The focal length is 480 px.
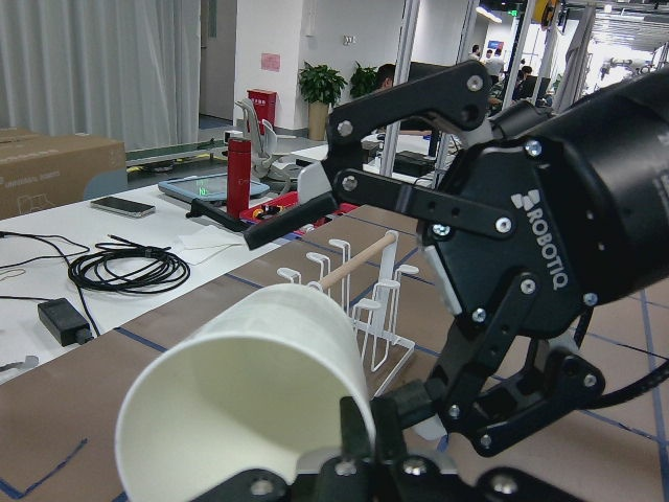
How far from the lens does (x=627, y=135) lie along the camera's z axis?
164 mm

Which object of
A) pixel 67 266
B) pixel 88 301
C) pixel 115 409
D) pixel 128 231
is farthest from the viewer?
pixel 128 231

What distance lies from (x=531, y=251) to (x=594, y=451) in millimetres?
532

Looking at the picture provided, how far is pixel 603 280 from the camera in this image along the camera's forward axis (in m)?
0.176

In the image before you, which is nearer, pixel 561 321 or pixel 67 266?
pixel 561 321

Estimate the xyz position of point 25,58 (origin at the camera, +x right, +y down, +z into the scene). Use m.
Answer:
(-2.064, -1.293, 3.195)

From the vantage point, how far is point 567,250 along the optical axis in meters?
0.184

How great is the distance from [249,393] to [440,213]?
0.111 m

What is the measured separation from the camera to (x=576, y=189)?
0.168 metres

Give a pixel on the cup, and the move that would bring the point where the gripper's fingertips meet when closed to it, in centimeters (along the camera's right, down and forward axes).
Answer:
(241, 388), offset (-5.3, 0.0, 4.7)

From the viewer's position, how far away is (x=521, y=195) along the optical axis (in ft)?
0.591

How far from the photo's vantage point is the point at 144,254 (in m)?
1.085

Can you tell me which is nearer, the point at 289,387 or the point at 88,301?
the point at 289,387

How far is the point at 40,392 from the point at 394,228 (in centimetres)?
87.1

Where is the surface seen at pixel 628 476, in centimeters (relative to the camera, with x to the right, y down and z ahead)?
(33.8, 25.9, 56.0)

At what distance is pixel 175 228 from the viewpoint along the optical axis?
4.133 feet

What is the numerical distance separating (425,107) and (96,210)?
4.353ft

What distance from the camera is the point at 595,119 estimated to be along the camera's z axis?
0.561ft
